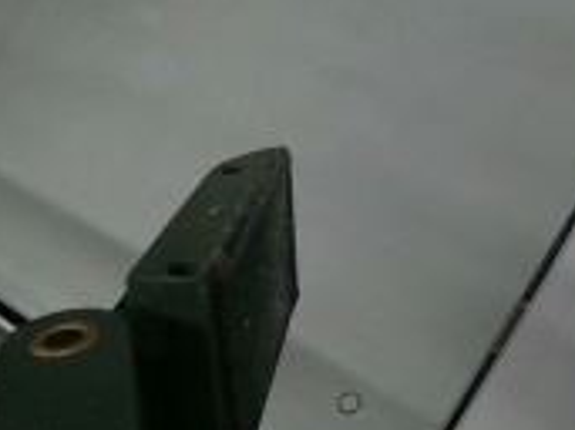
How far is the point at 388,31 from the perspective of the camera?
0.537 ft

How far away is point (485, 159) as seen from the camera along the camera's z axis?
0.463ft

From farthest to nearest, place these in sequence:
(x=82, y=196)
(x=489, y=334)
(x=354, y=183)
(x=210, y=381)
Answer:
1. (x=82, y=196)
2. (x=354, y=183)
3. (x=489, y=334)
4. (x=210, y=381)

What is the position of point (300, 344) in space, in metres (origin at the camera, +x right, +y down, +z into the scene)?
(0.003, 0.025, 0.143)

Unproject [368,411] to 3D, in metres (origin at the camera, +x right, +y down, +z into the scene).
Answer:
(0.015, 0.035, 0.132)

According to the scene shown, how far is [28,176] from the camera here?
19.3cm

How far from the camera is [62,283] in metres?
0.175

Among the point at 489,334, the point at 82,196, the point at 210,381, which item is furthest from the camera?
the point at 82,196

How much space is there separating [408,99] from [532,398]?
6.8 cm

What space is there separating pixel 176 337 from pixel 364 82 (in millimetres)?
103

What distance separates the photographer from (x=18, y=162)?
7.73 inches

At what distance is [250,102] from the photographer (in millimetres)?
173

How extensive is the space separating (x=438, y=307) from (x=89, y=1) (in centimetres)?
13.7

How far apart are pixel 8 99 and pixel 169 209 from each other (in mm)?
68

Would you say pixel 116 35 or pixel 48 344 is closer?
pixel 48 344

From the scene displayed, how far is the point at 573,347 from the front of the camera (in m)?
0.120

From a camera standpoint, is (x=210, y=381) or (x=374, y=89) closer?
(x=210, y=381)

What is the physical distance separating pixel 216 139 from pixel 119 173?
0.084 ft

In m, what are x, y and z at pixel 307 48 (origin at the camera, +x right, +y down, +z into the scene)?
(0.005, -0.039, 0.172)

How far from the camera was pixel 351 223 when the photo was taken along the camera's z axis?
14.9cm

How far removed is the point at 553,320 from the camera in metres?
0.124

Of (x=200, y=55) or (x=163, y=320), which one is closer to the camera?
(x=163, y=320)

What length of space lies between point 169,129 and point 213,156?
16 mm
